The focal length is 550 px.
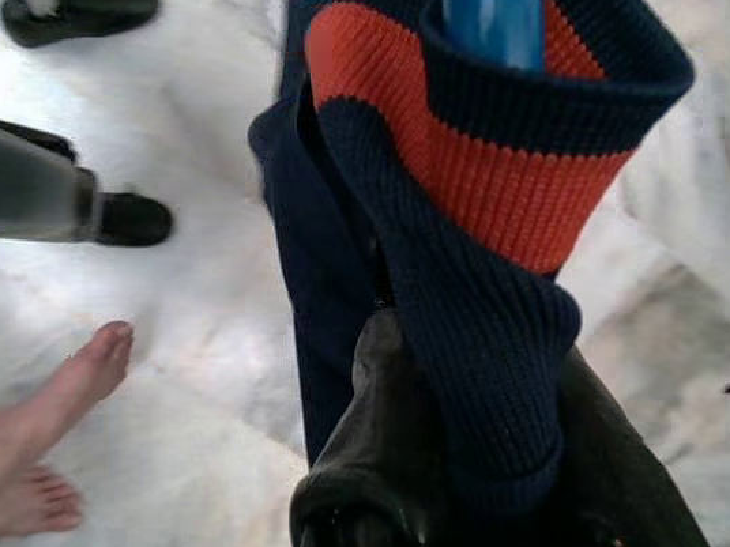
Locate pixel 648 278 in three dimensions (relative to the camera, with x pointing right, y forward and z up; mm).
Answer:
(510, 972, -9)

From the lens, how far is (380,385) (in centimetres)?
6.5

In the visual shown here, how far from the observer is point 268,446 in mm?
828

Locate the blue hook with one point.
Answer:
[492, 4]

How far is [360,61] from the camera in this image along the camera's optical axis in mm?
68

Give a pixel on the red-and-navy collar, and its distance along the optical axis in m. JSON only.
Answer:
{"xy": [484, 169], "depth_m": 0.055}

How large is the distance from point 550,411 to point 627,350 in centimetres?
102.6

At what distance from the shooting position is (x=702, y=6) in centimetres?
96.7

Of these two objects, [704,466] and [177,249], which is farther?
[704,466]

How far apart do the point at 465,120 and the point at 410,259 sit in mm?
15

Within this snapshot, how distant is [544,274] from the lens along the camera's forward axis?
63 millimetres

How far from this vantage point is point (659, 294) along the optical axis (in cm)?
97.9

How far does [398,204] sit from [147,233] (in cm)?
74.6

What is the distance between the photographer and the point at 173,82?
76.2 centimetres

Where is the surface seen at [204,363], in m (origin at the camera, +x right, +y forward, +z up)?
(-0.232, 0.795, -0.131)

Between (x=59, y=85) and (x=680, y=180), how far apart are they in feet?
3.291

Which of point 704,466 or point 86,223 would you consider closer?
point 86,223

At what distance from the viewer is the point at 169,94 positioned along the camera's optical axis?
29.99 inches

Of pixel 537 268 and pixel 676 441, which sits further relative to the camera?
pixel 676 441
